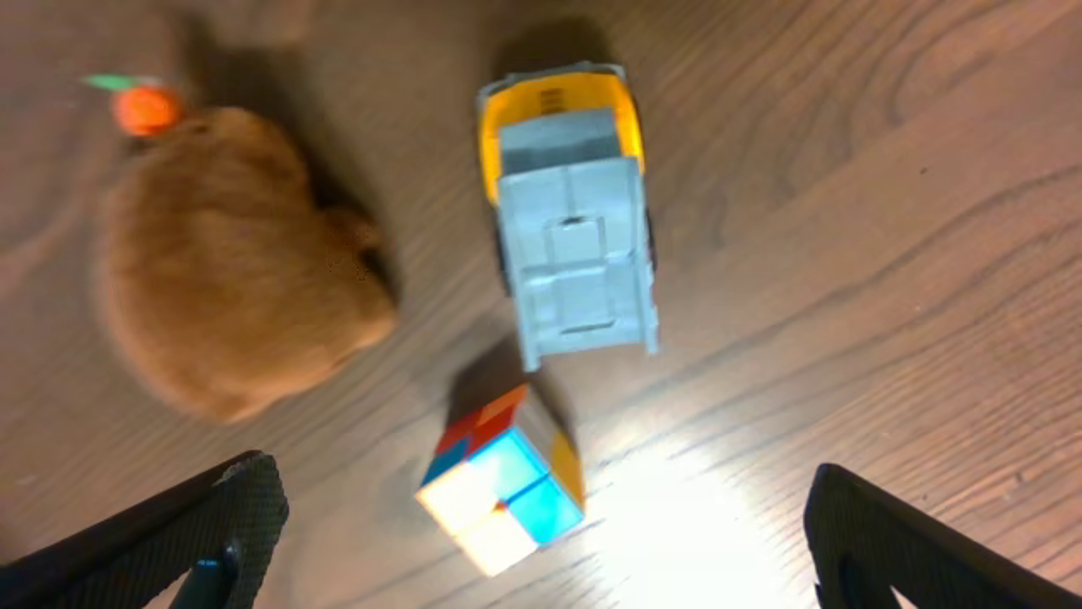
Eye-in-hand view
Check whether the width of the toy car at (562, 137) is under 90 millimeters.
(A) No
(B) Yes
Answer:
(B) Yes
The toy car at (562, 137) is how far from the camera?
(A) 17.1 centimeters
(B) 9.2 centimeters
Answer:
(A) 17.1 centimeters
